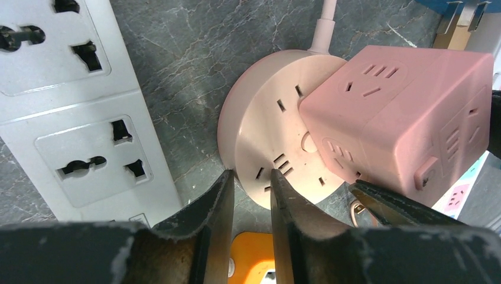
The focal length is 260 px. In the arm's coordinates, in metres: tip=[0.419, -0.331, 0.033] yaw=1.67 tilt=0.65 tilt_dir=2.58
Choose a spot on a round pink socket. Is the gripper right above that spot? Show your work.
Round pink socket: pixel (266, 136)
Spot straight below the gripper: (251, 174)
Gap right in the picture ≈ 0.006 m
Gap up in the picture ≈ 0.024 m
Picture right, in the arm's axes = (cos(yaw), sin(yaw)) = (cos(1.67), sin(1.67)) = (-0.099, 0.995)
Picture up, in the arm's axes = (-sin(yaw), cos(yaw)) = (-0.995, -0.099)
Move = gap right · picture right + gap up · picture up = 0.006 · (-0.099, 0.995) + 0.024 · (-0.995, -0.099) = (-0.024, 0.004) m
New position = tip + move = (0.419, -0.331) + (-0.024, 0.004) = (0.395, -0.327) m
Distance to move = √((-0.024)² + 0.004²) = 0.024 m
Lined up (within 0.02 m)? 0.024 ≥ 0.02, so no
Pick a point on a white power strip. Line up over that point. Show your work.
White power strip: pixel (71, 106)
Spot straight below the gripper: (251, 174)
Gap right in the picture ≈ -0.076 m
Gap up in the picture ≈ 0.051 m
Picture right, in the arm's axes = (cos(yaw), sin(yaw)) = (cos(1.67), sin(1.67)) = (-0.099, 0.995)
Picture up, in the arm's axes = (-sin(yaw), cos(yaw)) = (-0.995, -0.099)
Move = gap right · picture right + gap up · picture up = -0.076 · (-0.099, 0.995) + 0.051 · (-0.995, -0.099) = (-0.043, -0.081) m
New position = tip + move = (0.419, -0.331) + (-0.043, -0.081) = (0.376, -0.412) m
Distance to move = √((-0.043)² + (-0.081)²) = 0.092 m
Already lined up (within 0.02 m)? 0.092 ≥ 0.02, so no
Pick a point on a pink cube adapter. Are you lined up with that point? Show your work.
Pink cube adapter: pixel (402, 112)
Spot straight below the gripper: (251, 174)
Gap right in the picture ≈ 0.039 m
Gap up in the picture ≈ 0.046 m
Picture right, in the arm's axes = (cos(yaw), sin(yaw)) = (cos(1.67), sin(1.67)) = (-0.099, 0.995)
Picture up, in the arm's axes = (-sin(yaw), cos(yaw)) = (-0.995, -0.099)
Move = gap right · picture right + gap up · picture up = 0.039 · (-0.099, 0.995) + 0.046 · (-0.995, -0.099) = (-0.050, 0.034) m
New position = tip + move = (0.419, -0.331) + (-0.050, 0.034) = (0.369, -0.297) m
Distance to move = √((-0.050)² + 0.034²) = 0.060 m
Lined up (within 0.02 m)? 0.060 ≥ 0.02, so no
